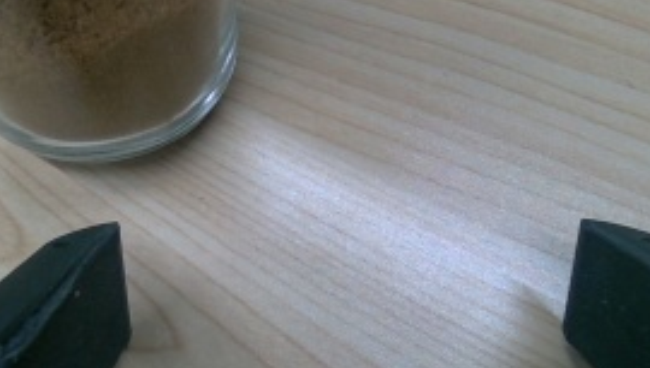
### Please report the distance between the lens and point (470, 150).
6.7 inches

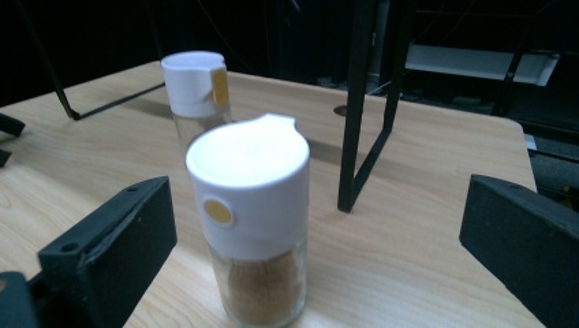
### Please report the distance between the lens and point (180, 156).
15.1 inches

